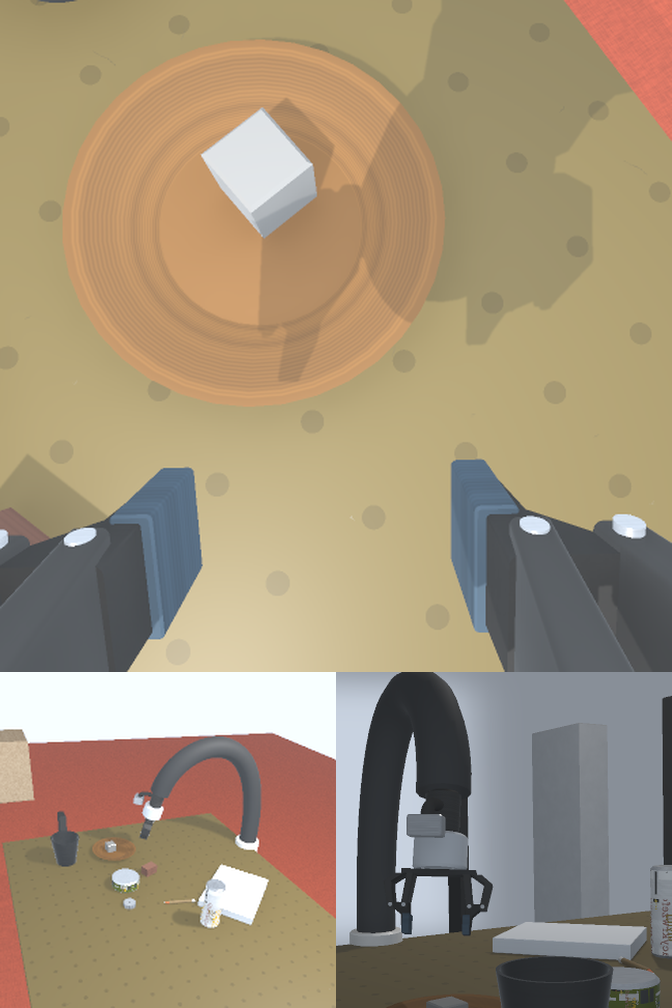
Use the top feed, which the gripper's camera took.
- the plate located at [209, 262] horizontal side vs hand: Left
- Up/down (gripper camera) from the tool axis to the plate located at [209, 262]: Up
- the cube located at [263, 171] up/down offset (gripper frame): Up: 3.7 inches
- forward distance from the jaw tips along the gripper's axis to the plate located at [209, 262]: 3.6 inches
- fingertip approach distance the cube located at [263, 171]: 2.7 inches
